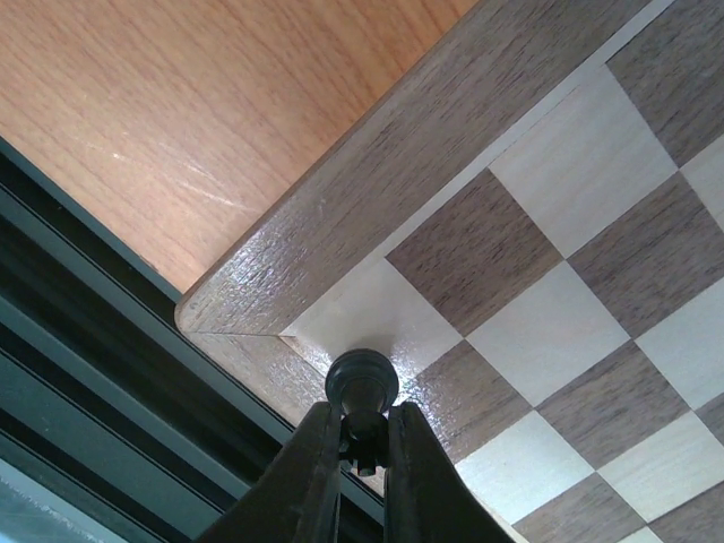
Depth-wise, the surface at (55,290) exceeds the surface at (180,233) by 24 millimeters.
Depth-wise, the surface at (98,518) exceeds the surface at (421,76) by 78 millimeters.
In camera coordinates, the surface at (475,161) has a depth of 97 millimeters.
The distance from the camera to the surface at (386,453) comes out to 86 millimeters.
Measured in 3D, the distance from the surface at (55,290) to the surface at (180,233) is 61 millimeters.
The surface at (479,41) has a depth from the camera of 89 millimeters.
